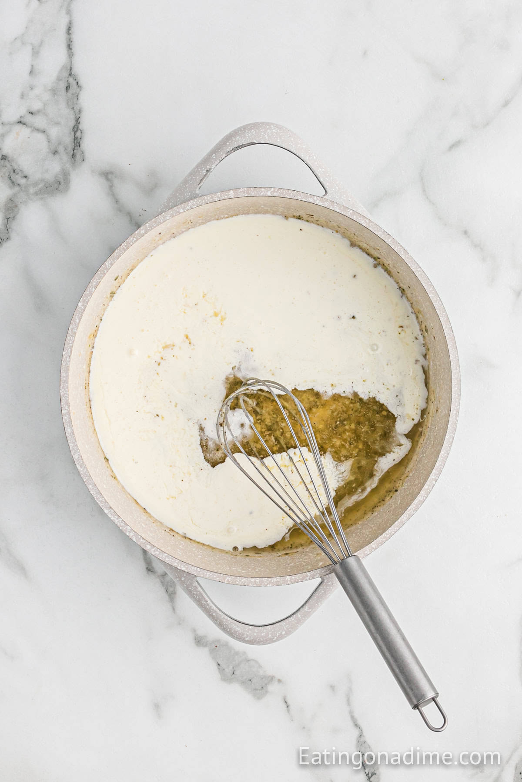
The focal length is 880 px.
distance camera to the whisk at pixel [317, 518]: 61 centimetres.
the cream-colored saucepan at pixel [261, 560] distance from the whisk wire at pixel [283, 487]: 5 centimetres.
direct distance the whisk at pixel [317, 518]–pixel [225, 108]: 29 centimetres.
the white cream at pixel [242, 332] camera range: 59 centimetres.
